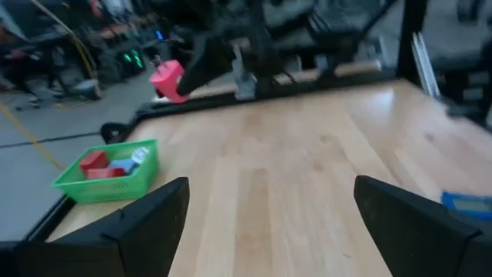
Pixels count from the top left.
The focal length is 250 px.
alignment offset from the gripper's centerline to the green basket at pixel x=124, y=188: Left 21.7 centimetres; down 15.8 centimetres
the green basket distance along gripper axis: 26.3 centimetres
